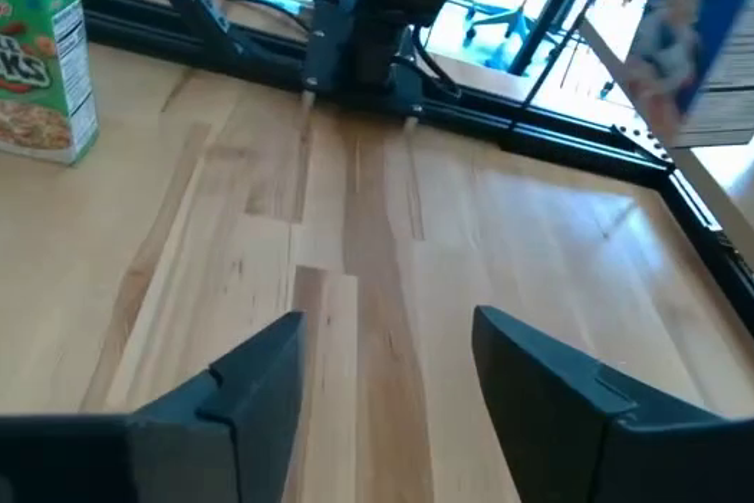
**What's the depth to the green cereal box at (x=5, y=35)?
[A] 176mm
[B] 262mm**
B

**Could you work out how far sideways the hand needs to shift to line up with the green cereal box at (x=5, y=35)?
[A] 208mm right
[B] 208mm left**
B

**Point the gripper at the green cereal box at (x=5, y=35): going by the camera picture, up or down?
[A] down
[B] up**
B

